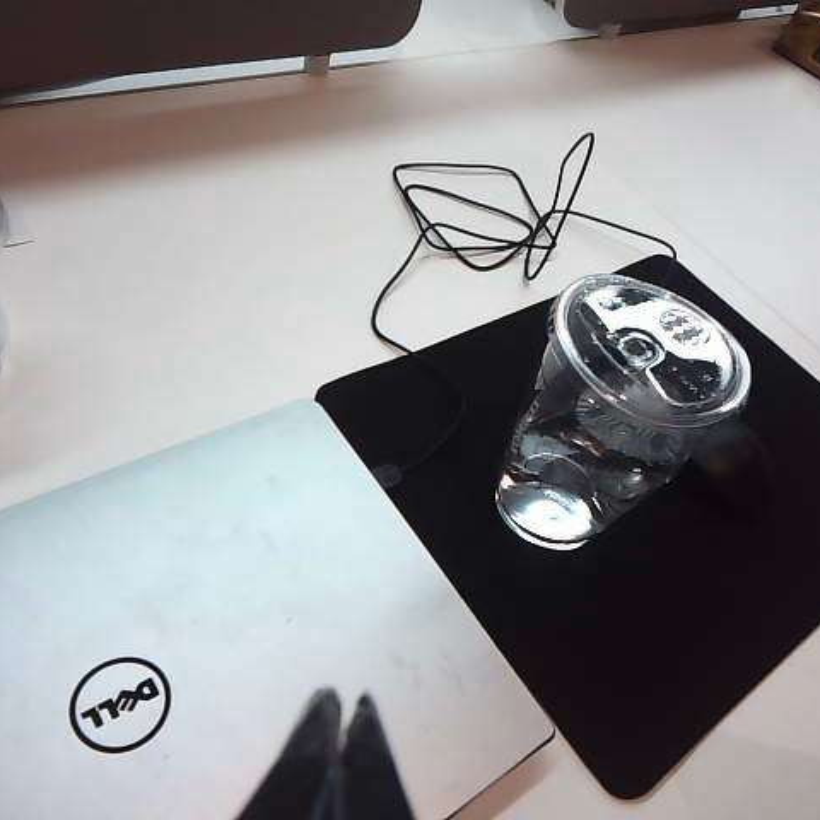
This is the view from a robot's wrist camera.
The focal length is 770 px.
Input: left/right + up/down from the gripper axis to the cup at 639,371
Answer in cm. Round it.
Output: To line the gripper up with the cup at 639,371 in its own frame, it should move 10 centimetres to the right and 7 centimetres down.
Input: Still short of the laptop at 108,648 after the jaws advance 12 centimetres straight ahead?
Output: yep
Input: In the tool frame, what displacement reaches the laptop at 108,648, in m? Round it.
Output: It's 0.13 metres to the left, 0.18 metres down and 0.19 metres forward in the gripper's frame.
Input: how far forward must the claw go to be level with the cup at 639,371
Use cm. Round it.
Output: That'd be 25 centimetres.
